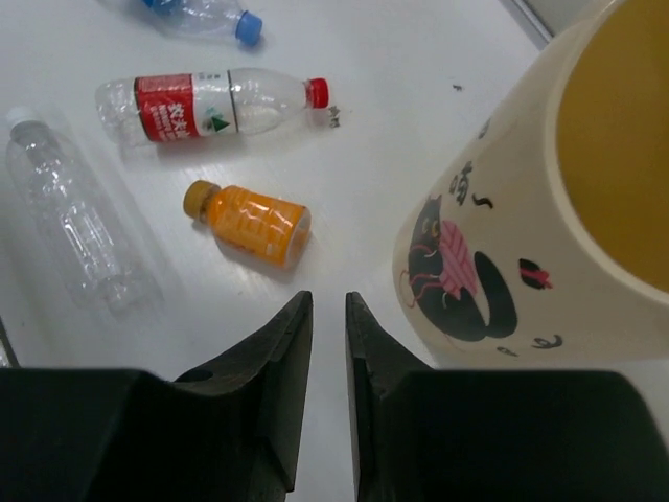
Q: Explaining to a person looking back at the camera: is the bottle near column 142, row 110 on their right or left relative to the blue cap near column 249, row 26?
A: Right.
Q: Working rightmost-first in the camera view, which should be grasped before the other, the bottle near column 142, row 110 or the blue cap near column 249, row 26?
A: The blue cap.
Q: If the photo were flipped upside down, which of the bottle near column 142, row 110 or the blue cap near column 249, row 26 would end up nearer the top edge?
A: The bottle.
